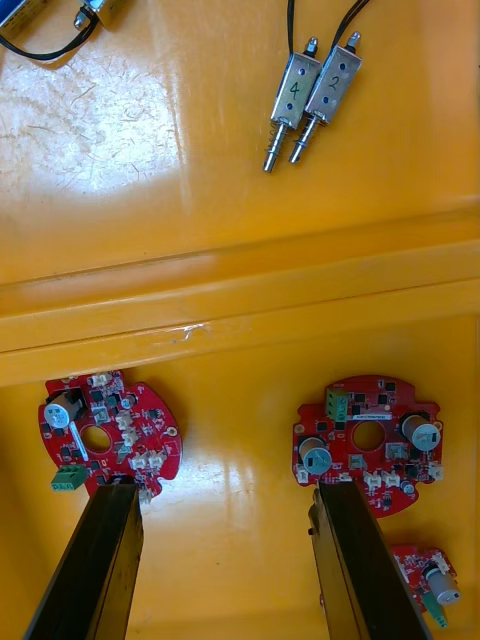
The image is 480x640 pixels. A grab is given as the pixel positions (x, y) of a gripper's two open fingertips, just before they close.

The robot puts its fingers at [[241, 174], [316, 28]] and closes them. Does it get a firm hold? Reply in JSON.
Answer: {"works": false, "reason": "blocked"}

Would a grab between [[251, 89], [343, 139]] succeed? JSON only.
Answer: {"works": true}

